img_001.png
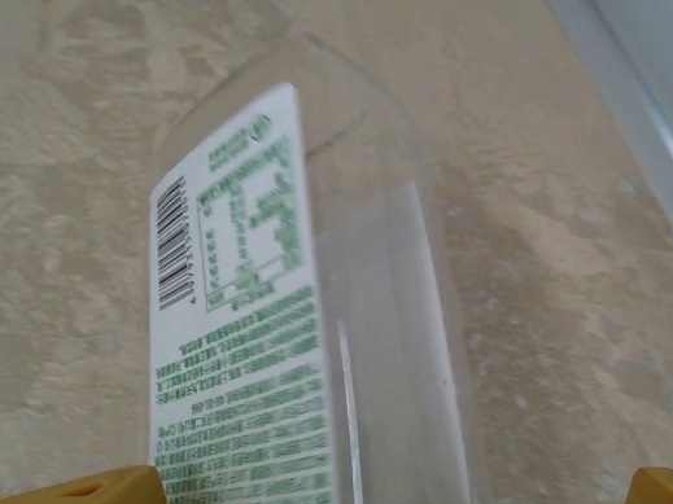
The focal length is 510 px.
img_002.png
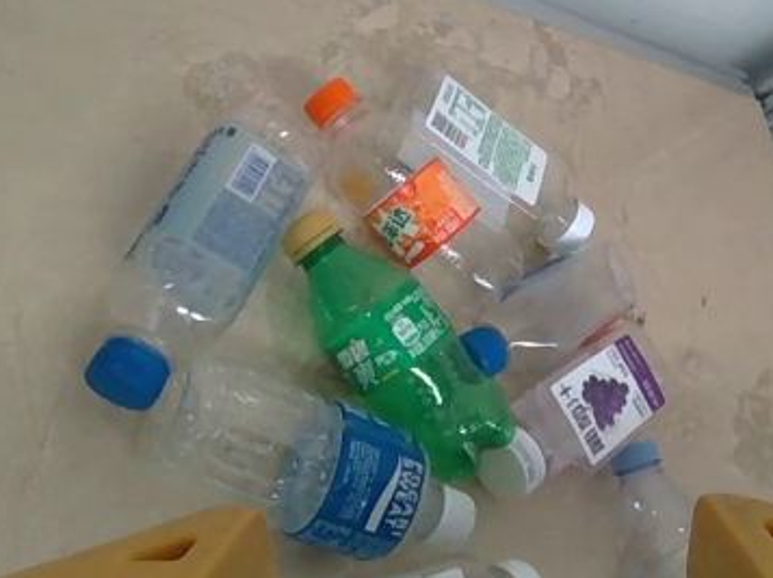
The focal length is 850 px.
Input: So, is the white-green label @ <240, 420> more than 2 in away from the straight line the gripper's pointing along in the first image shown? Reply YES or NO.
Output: NO
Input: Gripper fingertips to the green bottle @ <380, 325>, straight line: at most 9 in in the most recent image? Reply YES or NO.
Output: NO
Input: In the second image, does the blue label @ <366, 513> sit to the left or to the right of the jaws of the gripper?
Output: left
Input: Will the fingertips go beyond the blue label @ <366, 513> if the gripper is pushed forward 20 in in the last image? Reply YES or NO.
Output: YES
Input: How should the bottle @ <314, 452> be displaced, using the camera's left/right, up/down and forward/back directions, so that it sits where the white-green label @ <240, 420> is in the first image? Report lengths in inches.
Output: left 0.6 in / up 0.1 in / forward 0.4 in
